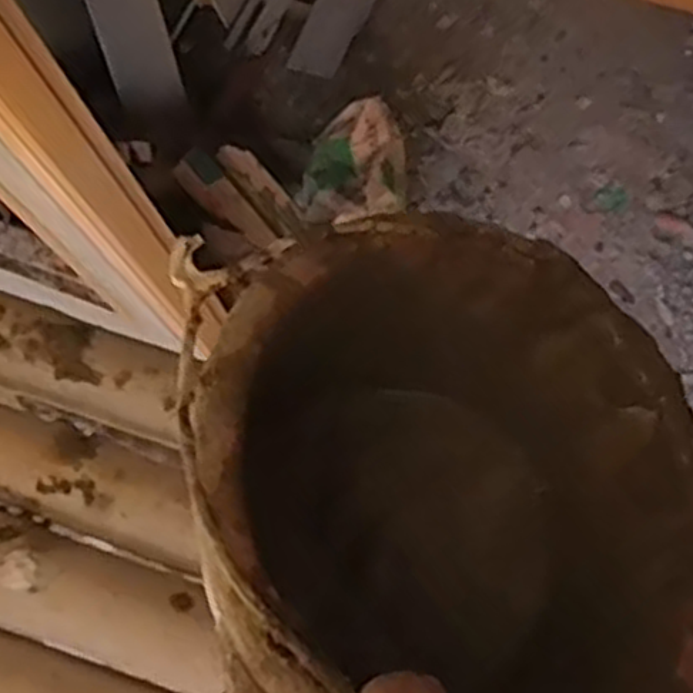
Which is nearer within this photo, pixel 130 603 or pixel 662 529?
pixel 662 529

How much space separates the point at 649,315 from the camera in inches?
112.75

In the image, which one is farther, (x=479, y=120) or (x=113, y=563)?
(x=479, y=120)

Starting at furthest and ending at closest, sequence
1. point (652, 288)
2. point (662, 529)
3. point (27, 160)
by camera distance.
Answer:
point (652, 288), point (27, 160), point (662, 529)

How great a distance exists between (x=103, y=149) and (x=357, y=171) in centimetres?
94.6

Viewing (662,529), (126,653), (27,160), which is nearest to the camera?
(662,529)

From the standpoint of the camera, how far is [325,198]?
244.8 centimetres

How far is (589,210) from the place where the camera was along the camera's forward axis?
9.416ft

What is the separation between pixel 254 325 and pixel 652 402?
211mm

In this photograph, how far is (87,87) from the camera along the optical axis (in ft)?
8.81

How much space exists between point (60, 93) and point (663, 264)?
1953 millimetres

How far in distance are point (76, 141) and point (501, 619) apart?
1095 mm

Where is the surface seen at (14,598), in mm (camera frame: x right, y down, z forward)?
(-203, 153, 645)

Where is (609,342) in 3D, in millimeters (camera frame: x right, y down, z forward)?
(133, -2, 495)

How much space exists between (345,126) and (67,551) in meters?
1.93

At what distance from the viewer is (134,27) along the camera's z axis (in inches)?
106.10

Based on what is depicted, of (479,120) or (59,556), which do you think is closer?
(59,556)

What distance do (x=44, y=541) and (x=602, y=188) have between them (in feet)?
7.98

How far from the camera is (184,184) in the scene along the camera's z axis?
2.61m

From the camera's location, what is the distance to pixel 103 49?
266.7cm

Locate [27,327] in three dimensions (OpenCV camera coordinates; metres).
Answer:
(-0.225, -0.015, 0.722)

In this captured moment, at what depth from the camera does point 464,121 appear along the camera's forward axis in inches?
114.28

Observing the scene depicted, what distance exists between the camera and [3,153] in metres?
1.39
